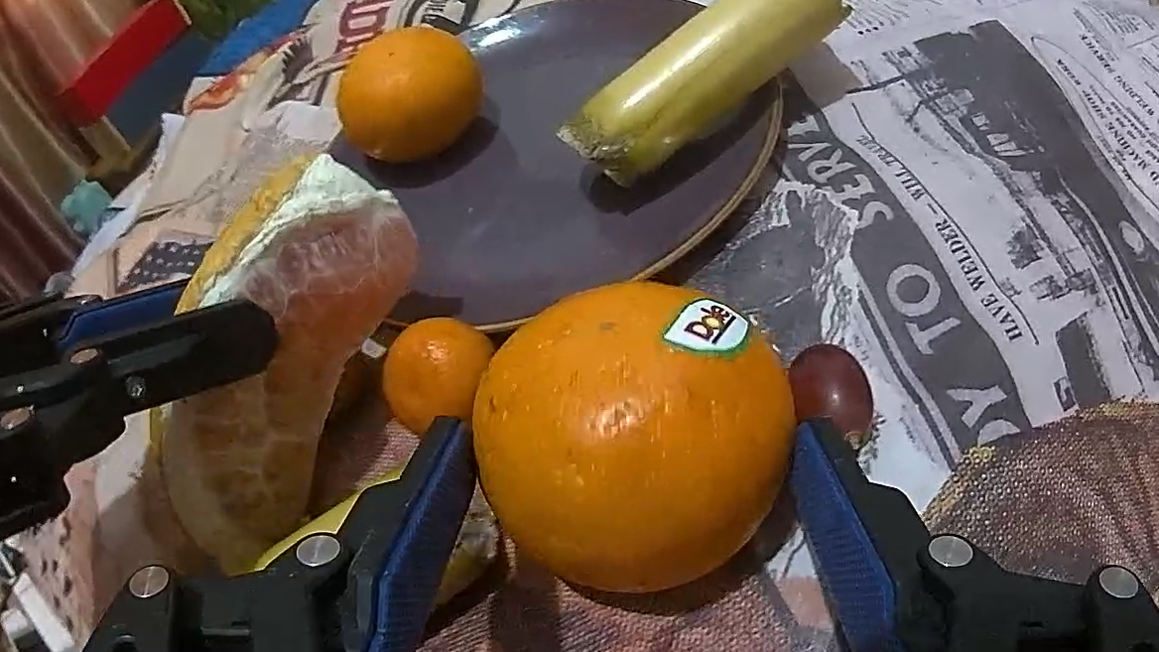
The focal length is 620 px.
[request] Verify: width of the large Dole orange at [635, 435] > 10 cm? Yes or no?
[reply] no
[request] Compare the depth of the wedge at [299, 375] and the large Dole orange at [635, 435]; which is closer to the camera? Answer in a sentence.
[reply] Out of the wedge at [299, 375] and the large Dole orange at [635, 435], closest to the camera is the large Dole orange.
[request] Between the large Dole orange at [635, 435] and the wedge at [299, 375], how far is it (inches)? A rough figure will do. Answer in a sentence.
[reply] The real-world distance between the wedge at [299, 375] and the large Dole orange at [635, 435] is approximately 4 in.
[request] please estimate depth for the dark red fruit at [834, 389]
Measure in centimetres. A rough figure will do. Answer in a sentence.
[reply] Measured from the camera, the dark red fruit at [834, 389] is 13 cm away.
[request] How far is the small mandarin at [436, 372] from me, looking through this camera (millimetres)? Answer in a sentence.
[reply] The distance from the camera to the small mandarin at [436, 372] is 149 mm.
